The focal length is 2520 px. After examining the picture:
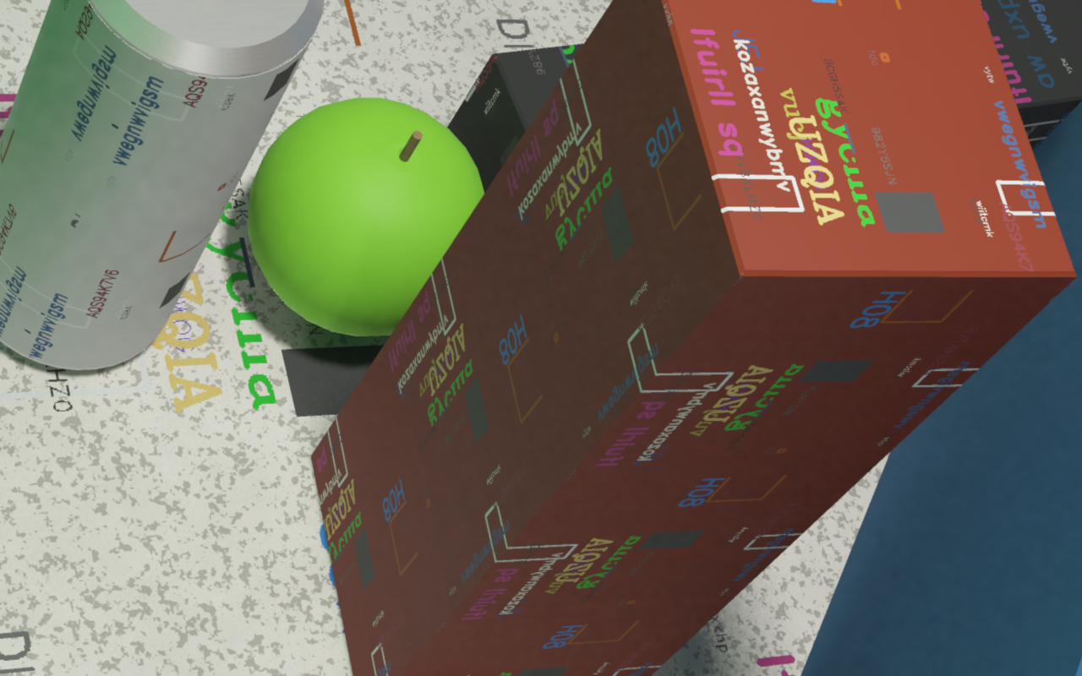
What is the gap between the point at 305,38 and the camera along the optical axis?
0.522m

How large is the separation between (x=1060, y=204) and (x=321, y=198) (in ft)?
0.672

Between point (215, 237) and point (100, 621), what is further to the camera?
point (215, 237)

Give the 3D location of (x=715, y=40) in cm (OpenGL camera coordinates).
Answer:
(3.2, 5.4, -45.5)

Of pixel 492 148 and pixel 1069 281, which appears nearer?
pixel 1069 281

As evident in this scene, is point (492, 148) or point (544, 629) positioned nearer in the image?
point (544, 629)

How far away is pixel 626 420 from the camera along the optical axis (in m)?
0.474

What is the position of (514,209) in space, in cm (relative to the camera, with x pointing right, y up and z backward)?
(-0.5, 2.6, -51.5)

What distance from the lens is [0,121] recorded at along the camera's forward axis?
64.1cm

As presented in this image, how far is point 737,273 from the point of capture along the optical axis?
0.431 metres

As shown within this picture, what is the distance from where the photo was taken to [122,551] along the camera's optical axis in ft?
1.952

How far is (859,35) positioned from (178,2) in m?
0.139

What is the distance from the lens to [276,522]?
2.015 ft

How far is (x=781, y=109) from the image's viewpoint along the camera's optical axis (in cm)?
45.3

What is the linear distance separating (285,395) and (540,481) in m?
0.144

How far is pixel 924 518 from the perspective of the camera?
2.050 feet

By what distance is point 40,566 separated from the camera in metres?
0.585

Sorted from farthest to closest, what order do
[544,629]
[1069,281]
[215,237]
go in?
[215,237] → [544,629] → [1069,281]

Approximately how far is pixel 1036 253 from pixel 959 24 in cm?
5.1

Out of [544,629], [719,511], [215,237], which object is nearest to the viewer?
[719,511]

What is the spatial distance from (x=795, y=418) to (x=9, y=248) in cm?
19.6

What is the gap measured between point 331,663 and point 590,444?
0.471ft

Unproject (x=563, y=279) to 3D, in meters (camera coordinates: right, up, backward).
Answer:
(0.004, 0.012, -0.494)
